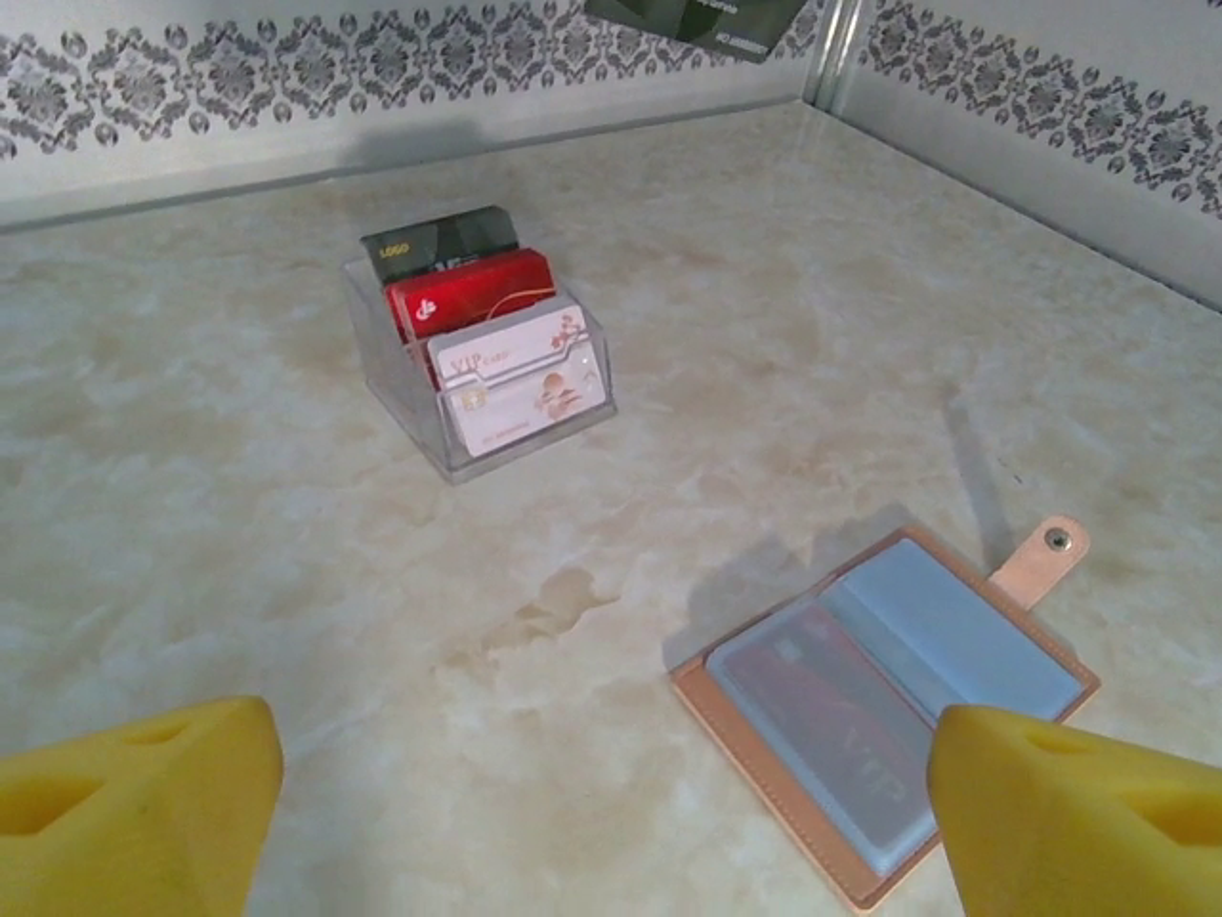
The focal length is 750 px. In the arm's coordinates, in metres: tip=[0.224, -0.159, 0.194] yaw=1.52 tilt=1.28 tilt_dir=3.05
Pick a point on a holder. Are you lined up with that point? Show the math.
Holder: pixel (888, 698)
Spot straight below the gripper: below the image
Offset right in the image ≈ 0.136 m
Offset up in the image ≈ 0.111 m
Image right, in the arm's axes = (cos(yaw), sin(yaw)) = (cos(1.52), sin(1.52)) = (0.051, 0.999)
Image up, in the arm's axes = (-sin(yaw), cos(yaw)) = (-0.999, 0.051)
Move = offset right · image right + offset up · image up = 0.136 · (0.051, 0.999) + 0.111 · (-0.999, 0.051) = (-0.104, 0.142) m
Target = tip + move = (0.224, -0.159) + (-0.104, 0.142) = (0.120, -0.017) m
Length of the move = √((-0.104)² + 0.142²) = 0.176 m
Lined up (within 0.02 m)? 0.176 ≥ 0.02, so no
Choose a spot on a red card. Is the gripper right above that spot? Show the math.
Red card: pixel (841, 717)
Spot straight below the gripper: below the image
Offset right in the image ≈ 0.114 m
Offset up in the image ≈ 0.102 m
Image right, in the arm's axes = (cos(yaw), sin(yaw)) = (cos(1.52), sin(1.52)) = (0.051, 0.999)
Image up, in the arm's axes = (-sin(yaw), cos(yaw)) = (-0.999, 0.051)
Move = offset right · image right + offset up · image up = 0.114 · (0.051, 0.999) + 0.102 · (-0.999, 0.051) = (-0.096, 0.119) m
Target = tip + move = (0.224, -0.159) + (-0.096, 0.119) = (0.128, -0.040) m
Length of the move = √((-0.096)² + 0.119²) = 0.153 m
Lined up (within 0.02 m)? 0.153 ≥ 0.02, so no
